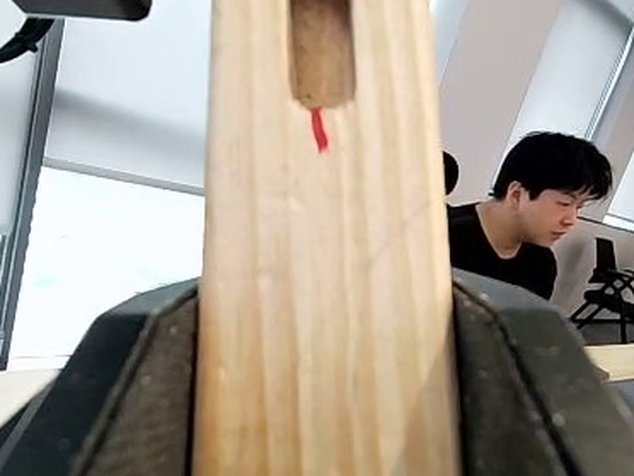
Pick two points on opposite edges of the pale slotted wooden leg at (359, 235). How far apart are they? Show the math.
Physical span ≈ 3.9 cm
Opposite edges: (207, 235), (443, 235)
Span in pixels = 443 − 207 = 236 px
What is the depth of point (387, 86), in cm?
9.1
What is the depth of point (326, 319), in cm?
8.1
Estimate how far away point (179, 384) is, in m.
0.078
